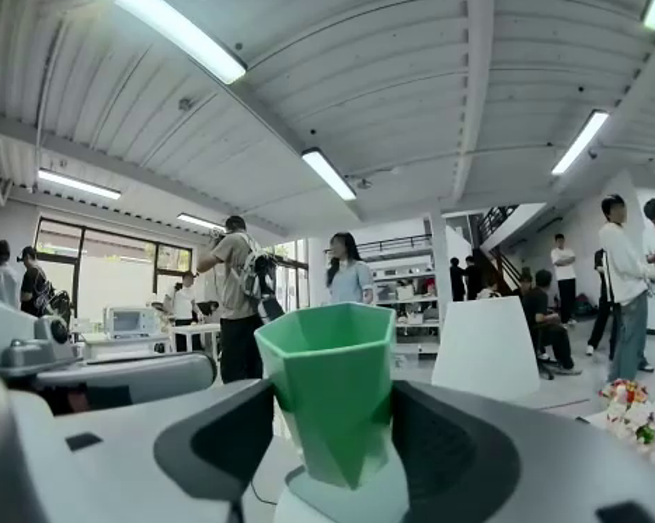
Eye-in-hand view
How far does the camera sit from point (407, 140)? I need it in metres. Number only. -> 2.49
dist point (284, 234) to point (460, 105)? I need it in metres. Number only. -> 4.43
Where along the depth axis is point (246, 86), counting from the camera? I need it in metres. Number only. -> 1.62
